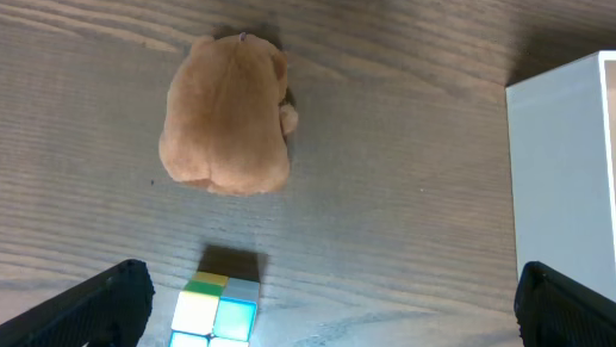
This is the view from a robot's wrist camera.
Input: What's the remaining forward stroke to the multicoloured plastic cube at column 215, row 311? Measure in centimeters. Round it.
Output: ~11cm
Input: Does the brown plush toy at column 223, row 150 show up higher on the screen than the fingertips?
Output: yes
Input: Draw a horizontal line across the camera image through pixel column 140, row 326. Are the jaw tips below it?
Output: no
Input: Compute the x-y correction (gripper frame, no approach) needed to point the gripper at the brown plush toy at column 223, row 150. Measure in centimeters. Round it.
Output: 6cm to the left; 3cm down
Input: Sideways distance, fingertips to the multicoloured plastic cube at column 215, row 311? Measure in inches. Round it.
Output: 3in to the left
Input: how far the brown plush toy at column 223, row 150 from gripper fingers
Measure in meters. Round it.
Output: ~0.15m
